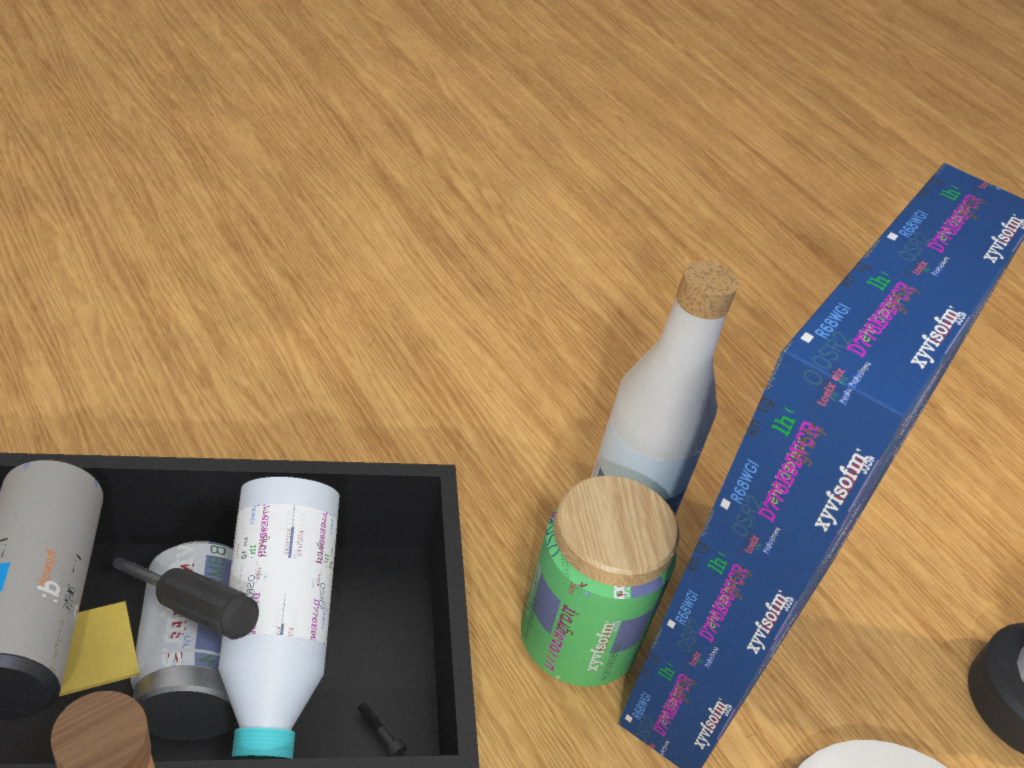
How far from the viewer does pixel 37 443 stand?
73.5 centimetres

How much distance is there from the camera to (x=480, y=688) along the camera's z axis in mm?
655

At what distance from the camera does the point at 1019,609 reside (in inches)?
29.99

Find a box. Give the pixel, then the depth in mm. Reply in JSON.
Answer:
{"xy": [820, 455], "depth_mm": 457}

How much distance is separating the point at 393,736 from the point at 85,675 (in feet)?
0.56

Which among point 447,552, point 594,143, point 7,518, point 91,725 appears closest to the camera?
point 91,725

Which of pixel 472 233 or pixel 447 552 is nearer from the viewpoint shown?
pixel 447 552

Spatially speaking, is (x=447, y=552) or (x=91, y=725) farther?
(x=447, y=552)

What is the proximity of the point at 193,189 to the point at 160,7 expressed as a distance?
335 millimetres

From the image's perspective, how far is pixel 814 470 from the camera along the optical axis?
463 millimetres

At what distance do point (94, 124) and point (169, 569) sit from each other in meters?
0.56

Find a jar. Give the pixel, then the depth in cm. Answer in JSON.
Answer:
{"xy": [599, 580], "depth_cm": 59.2}

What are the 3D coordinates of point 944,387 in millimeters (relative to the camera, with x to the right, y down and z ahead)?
(363, 3, 922)

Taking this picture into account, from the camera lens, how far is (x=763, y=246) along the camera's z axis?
40.51 inches

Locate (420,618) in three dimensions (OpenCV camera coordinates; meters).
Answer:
(-0.057, 0.145, 0.680)

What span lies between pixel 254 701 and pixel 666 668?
0.22 meters

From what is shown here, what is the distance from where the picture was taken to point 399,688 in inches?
25.33

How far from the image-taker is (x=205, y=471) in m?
0.65

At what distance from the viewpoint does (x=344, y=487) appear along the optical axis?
66.8cm
